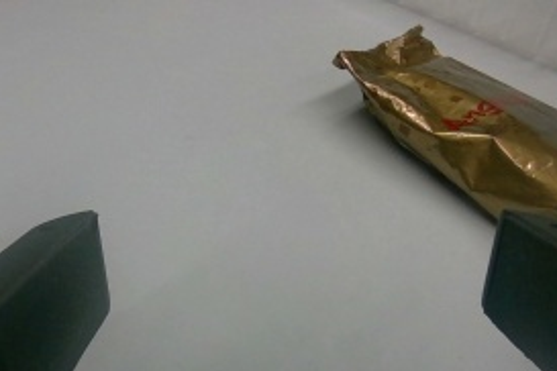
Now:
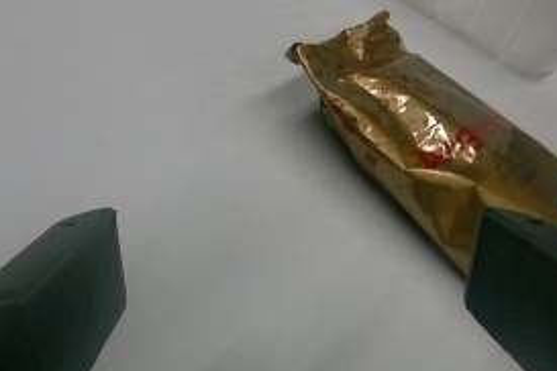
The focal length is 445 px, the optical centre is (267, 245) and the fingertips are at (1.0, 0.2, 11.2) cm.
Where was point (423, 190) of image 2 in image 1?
[449, 148]
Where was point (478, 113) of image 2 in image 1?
[501, 91]
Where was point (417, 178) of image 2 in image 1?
[443, 138]
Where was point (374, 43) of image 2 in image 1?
[409, 51]
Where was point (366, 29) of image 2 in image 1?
[402, 40]
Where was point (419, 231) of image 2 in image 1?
[448, 185]
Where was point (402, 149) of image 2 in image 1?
[430, 119]
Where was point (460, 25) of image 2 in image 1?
[496, 37]
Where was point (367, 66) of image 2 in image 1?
[403, 67]
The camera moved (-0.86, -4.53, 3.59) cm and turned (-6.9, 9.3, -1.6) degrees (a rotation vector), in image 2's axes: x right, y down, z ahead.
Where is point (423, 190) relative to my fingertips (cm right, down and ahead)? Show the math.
Same point in image 1: (449, 148)
Lens distortion: small
With the camera's turn undone = (449, 148) rotated by (6.9, -9.3, 1.6) degrees = (377, 101)
Disparity in y = 101 - 190 = -89 px
Pixels from centre = 101 - 245 = -144 px
Depth = (focal length × move down - pixels from centre × move ahead) / disparity = (445 × (-4.53) - (-144) × 3.59) / (-89) = (-2015.85 - (-516.96)) / (-89) = -1498.89 / (-89) = 16.8 cm
Right of the camera = (x - centre x) × depth / focal length = (423 - 267) × 16.8 / 445 = 5.9 cm
Down from the camera = (y - centre y) × depth / focal length = (190 - 245) × 16.8 / 445 = -2.1 cm
Offset = (right, down, depth) - fingertips = (5.9, -2.1, 16.8) - (1.0, 0.2, 11.2) = (4.9, -2.3, 5.6) cm
Between the fingers? no
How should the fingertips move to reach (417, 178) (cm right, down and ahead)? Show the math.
Same point in image 1: (443, 138)
Lens distortion: small
With the camera's turn undone = (443, 138) rotated by (6.9, -9.3, 1.6) degrees = (372, 90)
Disparity in y = 90 - 178 = -88 px
Pixels from centre = 90 - 245 = -155 px
Depth = (focal length × move down - pixels from centre × move ahead) / disparity = (445 × (-4.53) - (-155) × 3.59) / (-88) = (-2015.85 - (-556.45)) / (-88) = -1459.4 / (-88) = 16.6 cm
Right of the camera = (x - centre x) × depth / focal length = (417 - 267) × 16.6 / 445 = 5.6 cm
Down from the camera = (y - centre y) × depth / focal length = (178 - 245) × 16.6 / 445 = -2.5 cm
Offset = (right, down, depth) - fingertips = (5.6, -2.5, 16.6) - (1.0, 0.2, 11.2) = (4.6, -2.7, 5.4) cm
Between the fingers? no
